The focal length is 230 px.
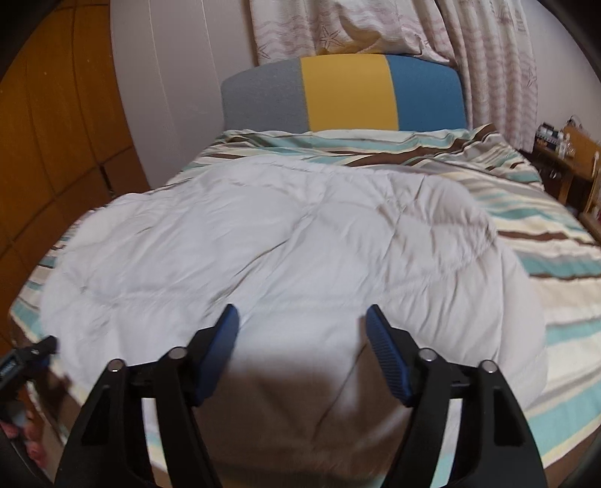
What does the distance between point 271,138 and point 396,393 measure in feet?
3.108

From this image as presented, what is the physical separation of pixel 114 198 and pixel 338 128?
146.5 centimetres

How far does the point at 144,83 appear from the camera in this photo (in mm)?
998

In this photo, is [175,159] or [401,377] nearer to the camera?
[401,377]

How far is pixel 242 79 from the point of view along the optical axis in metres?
0.819

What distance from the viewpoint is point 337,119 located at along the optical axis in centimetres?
84.4

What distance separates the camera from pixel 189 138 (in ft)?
4.202

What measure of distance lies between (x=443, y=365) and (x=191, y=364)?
0.085 m

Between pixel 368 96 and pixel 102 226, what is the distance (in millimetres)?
999

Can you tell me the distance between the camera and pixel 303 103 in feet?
2.726

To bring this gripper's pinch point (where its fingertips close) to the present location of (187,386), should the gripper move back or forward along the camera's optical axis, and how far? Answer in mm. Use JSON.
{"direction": "back", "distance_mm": 71}

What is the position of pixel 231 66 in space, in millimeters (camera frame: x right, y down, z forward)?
(-391, -1054, 960)

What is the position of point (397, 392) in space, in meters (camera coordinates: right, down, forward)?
(0.032, 0.047, 0.062)

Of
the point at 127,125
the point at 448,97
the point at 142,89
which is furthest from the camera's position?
the point at 127,125

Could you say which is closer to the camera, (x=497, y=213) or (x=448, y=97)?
(x=497, y=213)

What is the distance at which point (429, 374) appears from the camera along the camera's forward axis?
0.057m

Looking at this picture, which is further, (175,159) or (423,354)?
(175,159)

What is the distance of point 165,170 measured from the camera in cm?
145.1

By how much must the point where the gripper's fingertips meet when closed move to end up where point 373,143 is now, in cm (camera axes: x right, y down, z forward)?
(28.8, -46.6, 68.6)

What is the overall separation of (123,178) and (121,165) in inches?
3.87

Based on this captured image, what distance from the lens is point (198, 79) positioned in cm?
101.3

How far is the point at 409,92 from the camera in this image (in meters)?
0.747

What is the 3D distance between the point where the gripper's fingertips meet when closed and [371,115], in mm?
964

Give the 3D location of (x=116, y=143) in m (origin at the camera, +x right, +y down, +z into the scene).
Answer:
(-1.295, -0.764, 1.114)

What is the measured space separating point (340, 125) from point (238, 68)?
0.732 m

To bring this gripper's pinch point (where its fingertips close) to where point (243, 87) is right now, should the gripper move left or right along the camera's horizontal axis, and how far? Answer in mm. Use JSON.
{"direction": "left", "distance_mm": 255}

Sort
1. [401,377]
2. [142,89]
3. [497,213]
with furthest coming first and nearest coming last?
[142,89]
[497,213]
[401,377]
